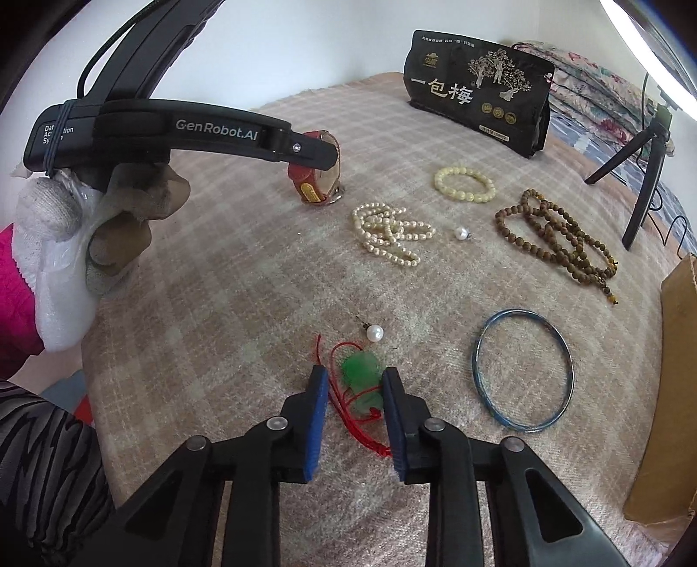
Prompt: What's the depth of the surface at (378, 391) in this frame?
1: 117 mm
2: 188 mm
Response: 1

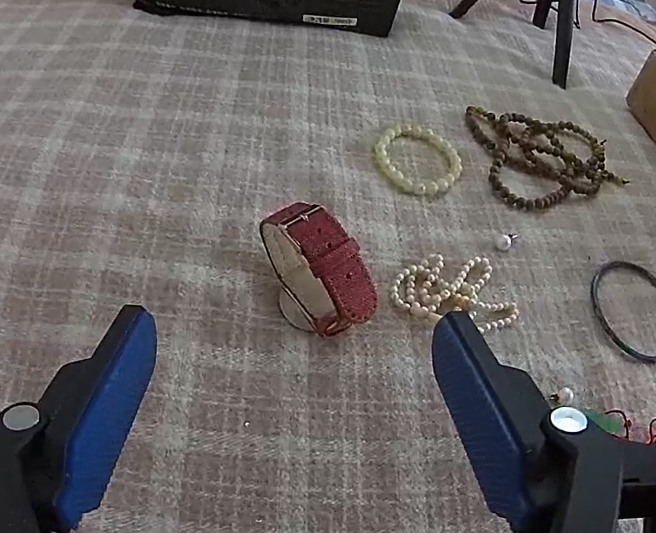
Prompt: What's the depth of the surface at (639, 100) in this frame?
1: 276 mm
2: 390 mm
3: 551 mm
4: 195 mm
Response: 2

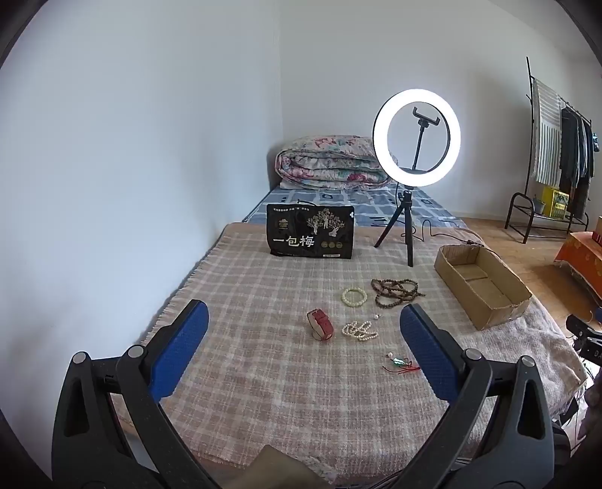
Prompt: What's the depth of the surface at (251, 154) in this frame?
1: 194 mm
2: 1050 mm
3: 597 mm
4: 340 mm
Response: 2

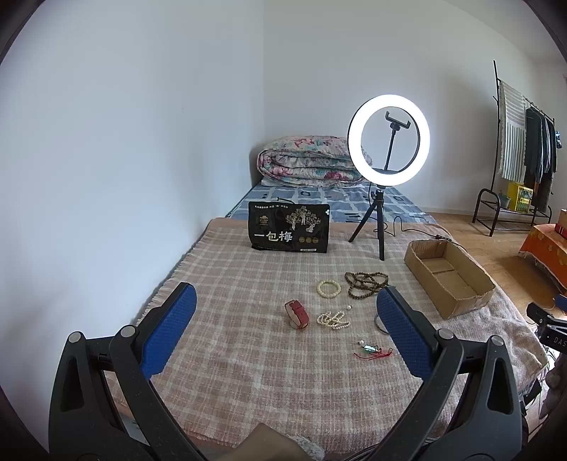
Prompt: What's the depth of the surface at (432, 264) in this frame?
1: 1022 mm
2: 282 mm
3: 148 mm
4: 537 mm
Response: 4

